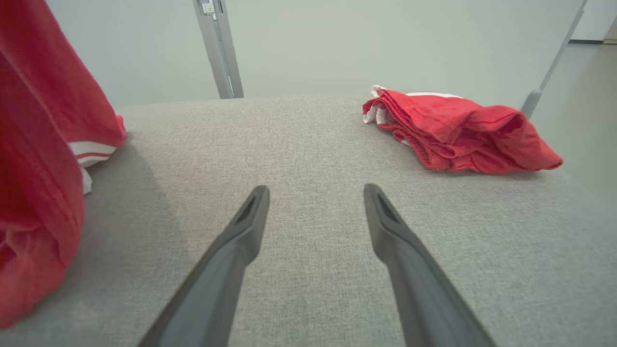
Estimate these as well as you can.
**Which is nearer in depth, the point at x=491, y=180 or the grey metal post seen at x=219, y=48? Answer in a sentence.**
Between the point at x=491, y=180 and the grey metal post seen at x=219, y=48, the one more in the foreground is the point at x=491, y=180.

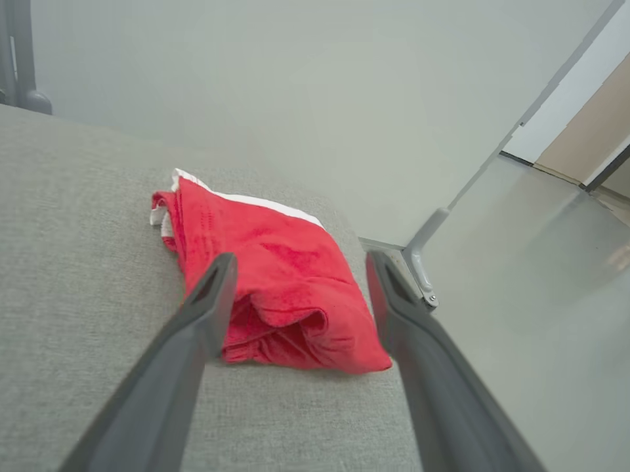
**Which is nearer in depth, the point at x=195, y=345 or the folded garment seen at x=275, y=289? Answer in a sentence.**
Between the point at x=195, y=345 and the folded garment seen at x=275, y=289, the one more in the foreground is the point at x=195, y=345.

